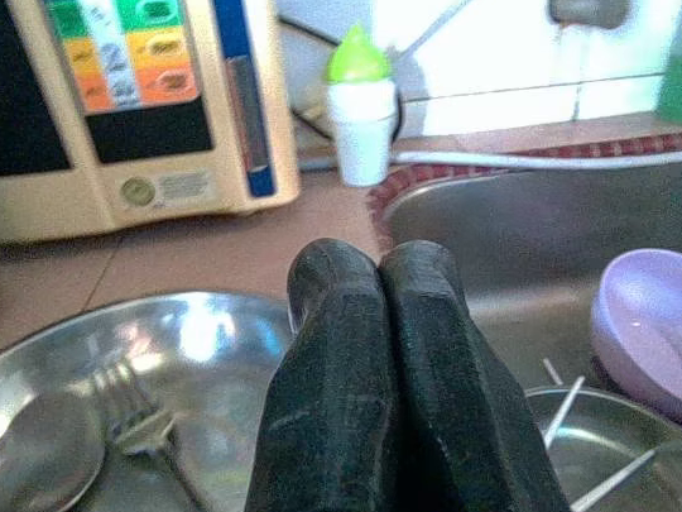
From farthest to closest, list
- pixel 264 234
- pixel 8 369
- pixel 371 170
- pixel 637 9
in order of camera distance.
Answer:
1. pixel 637 9
2. pixel 371 170
3. pixel 264 234
4. pixel 8 369

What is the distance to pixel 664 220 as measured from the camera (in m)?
0.469

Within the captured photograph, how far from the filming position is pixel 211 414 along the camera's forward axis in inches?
8.50

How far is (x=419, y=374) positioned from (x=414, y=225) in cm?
35.5

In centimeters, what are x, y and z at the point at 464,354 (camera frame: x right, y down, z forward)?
(1.6, 1.3, 6.5)

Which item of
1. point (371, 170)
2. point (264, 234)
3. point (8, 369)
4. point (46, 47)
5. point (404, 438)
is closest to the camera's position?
point (404, 438)

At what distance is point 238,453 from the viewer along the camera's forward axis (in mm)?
205

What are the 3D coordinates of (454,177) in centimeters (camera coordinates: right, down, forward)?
(9.7, -6.7, 43.4)

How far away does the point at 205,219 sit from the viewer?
37.7 centimetres

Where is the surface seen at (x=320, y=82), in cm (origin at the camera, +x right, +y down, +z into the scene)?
(-1.9, -15.8, 45.9)

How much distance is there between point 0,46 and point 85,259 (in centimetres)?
13.5

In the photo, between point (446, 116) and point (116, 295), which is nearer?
point (116, 295)

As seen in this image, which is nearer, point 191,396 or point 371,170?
point 191,396

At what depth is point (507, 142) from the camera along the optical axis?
480 mm

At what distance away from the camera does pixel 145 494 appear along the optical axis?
0.195 meters

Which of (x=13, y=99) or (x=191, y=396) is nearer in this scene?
(x=191, y=396)

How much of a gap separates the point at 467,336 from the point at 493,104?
48.0 cm

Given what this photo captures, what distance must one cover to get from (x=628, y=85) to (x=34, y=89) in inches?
20.61

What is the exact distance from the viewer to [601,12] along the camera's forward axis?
1.319ft

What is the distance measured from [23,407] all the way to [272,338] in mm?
102

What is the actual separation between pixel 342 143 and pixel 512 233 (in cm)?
17.8

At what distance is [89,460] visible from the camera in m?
0.198

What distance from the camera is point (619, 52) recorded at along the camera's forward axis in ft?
1.614
